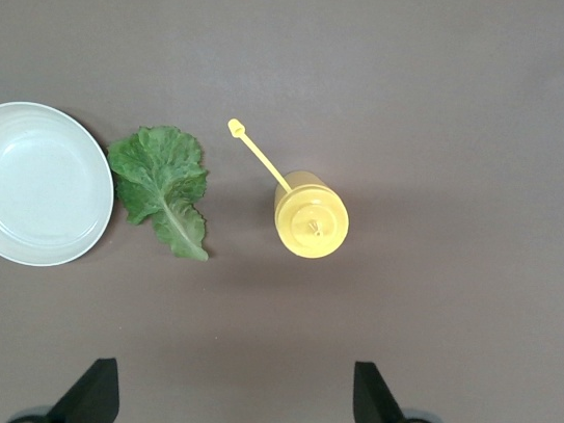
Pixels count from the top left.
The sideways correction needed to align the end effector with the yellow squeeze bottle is 0.050 m to the right.
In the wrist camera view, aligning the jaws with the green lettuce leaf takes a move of 0.119 m to the left and 0.096 m up.
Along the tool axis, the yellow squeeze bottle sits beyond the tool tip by 0.178 m.
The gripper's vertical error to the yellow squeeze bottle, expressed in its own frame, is 0.049 m up.
